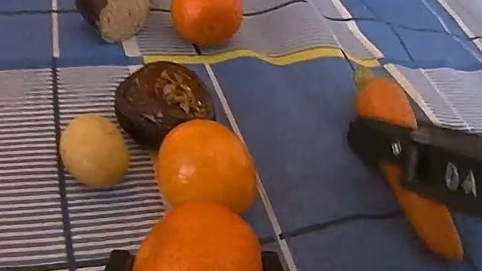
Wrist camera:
From the camera's view, which side of the small yellow fruit at pixel x=91, y=146 should you push, left or right, to slide it toward the carrot?
left

To avoid crossing, the arm entering from the image's right edge should take which object, the carrot or the small yellow fruit at pixel x=91, y=146?
the carrot

Using top-left origin pixel coordinates, which of the small yellow fruit at pixel x=91, y=146 or the carrot has the minimum vertical coordinate?
the carrot

Which side of the photo, bottom or top, should a crop start from so that the small yellow fruit at pixel x=91, y=146 disappears before the carrot?
bottom

If they were matching objects, which would take up fewer pixels in this wrist-camera shot, the small orange at pixel x=196, y=266 or the small yellow fruit at pixel x=91, y=146?
the small yellow fruit

